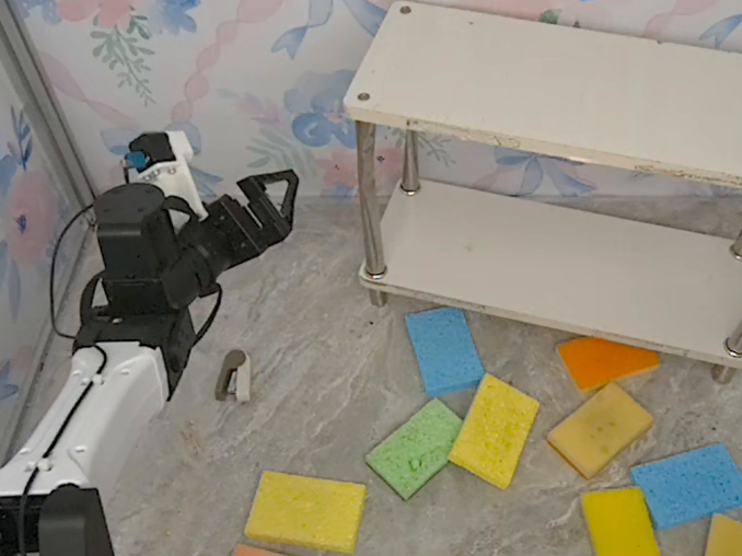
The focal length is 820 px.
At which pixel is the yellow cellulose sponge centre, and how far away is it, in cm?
(490, 440), 95.7 cm
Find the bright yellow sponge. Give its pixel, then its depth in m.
(624, 528), 0.909 m
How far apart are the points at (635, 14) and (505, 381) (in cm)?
49.0
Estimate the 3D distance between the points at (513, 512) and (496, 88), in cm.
47.1
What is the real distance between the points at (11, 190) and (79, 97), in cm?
15.7
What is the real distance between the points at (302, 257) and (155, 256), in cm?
49.7
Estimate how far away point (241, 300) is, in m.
1.116
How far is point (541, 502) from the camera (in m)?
0.933
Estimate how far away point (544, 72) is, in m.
0.877
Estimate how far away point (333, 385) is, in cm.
103.4
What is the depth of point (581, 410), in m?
0.996
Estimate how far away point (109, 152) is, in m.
1.194
